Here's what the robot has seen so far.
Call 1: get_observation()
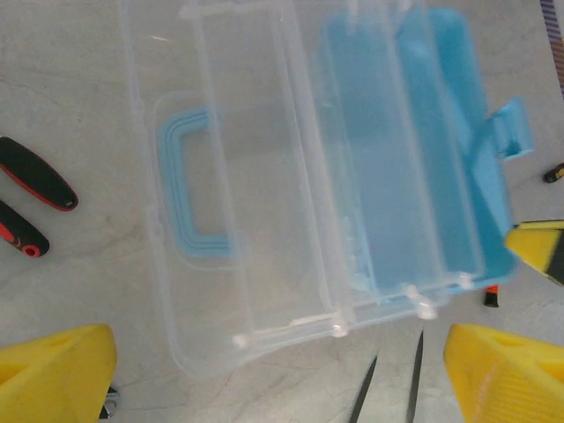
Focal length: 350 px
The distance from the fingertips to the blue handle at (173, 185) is 9 inches.
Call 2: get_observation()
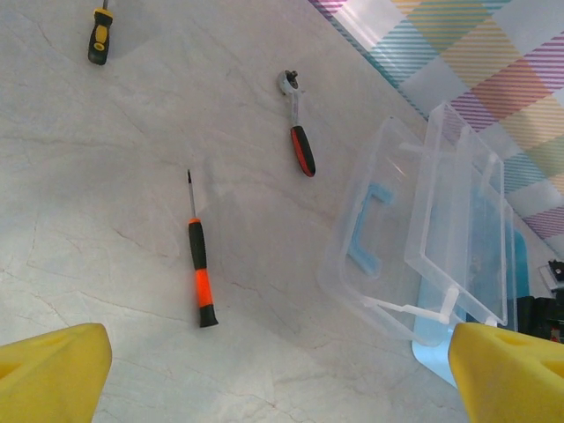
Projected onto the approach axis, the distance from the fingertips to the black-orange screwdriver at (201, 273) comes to 7 inches.
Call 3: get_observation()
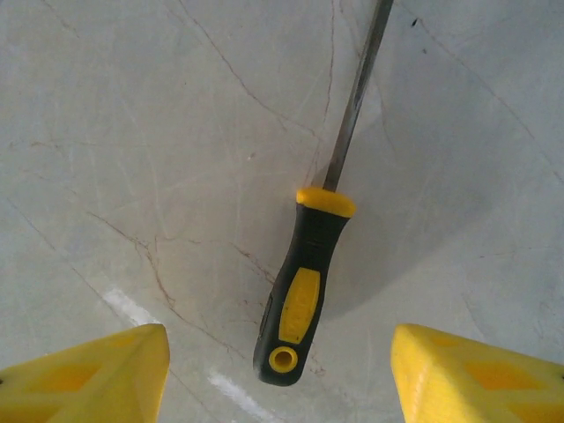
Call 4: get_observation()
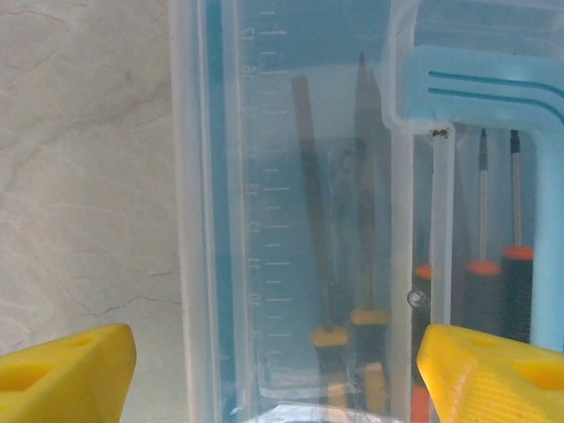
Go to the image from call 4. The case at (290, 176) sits 5 inches from the gripper's fingertips.
